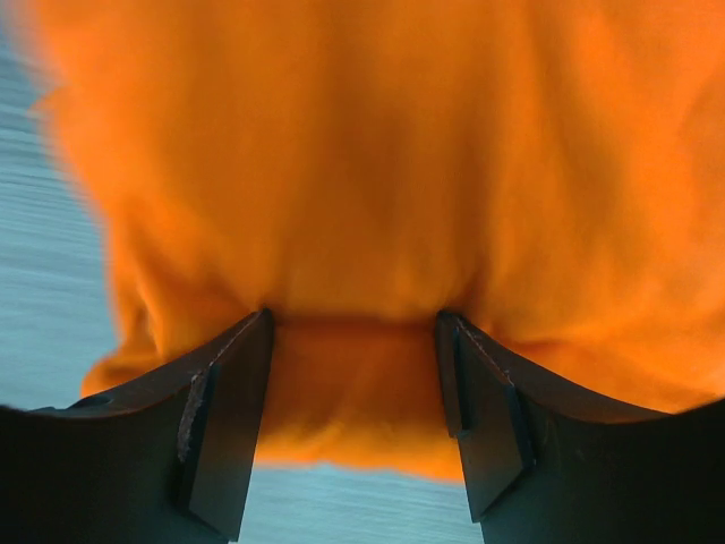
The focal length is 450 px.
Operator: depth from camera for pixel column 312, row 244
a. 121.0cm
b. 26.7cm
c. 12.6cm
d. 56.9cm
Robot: c
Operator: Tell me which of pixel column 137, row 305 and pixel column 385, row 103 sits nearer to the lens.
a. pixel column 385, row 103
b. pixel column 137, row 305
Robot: a
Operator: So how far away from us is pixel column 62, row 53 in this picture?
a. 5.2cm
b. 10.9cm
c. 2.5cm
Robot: b
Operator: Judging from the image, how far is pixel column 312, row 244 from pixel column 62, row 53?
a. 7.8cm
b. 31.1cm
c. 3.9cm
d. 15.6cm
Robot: a
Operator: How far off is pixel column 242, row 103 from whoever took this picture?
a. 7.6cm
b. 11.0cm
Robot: b
